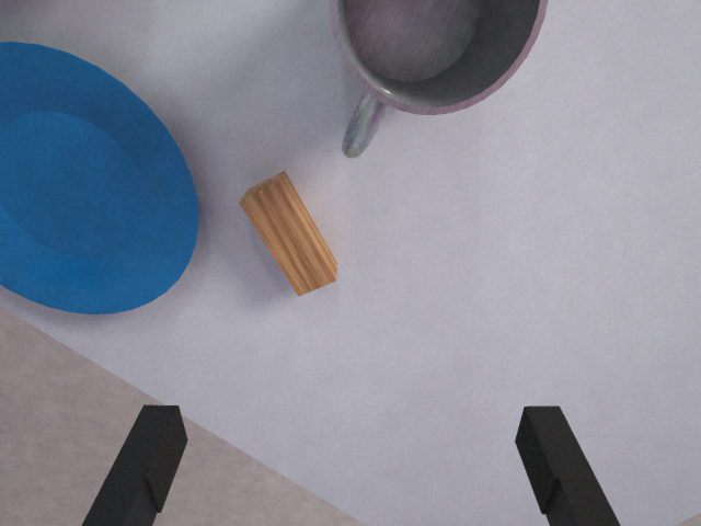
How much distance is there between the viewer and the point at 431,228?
1.055 feet

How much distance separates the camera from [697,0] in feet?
0.834

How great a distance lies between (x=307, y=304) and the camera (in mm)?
354

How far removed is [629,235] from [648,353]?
113mm

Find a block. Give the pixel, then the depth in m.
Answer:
[289,233], 0.298 m

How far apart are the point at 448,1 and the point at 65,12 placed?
221 mm

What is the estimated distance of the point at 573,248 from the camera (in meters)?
0.326

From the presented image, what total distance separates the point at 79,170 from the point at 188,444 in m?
1.626

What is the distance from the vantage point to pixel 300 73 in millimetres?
277

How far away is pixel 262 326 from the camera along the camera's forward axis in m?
0.364

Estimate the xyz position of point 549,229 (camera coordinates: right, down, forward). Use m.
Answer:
(0.140, -0.024, 0.320)

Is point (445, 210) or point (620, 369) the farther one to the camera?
point (620, 369)

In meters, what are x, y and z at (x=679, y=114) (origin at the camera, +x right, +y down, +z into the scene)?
(0.205, -0.092, 0.282)

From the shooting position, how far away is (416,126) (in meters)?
0.289

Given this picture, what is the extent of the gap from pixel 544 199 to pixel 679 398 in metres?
0.232

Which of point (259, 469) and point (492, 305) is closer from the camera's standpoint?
point (492, 305)

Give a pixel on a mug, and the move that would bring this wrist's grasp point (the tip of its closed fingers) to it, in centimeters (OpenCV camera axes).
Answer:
(428, 55), offset (4.6, -17.1, 12.9)

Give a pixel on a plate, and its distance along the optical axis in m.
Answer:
(87, 187), 0.310 m

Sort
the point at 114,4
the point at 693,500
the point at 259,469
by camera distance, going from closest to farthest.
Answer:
the point at 114,4 < the point at 693,500 < the point at 259,469

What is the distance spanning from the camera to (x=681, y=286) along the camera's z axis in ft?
1.110
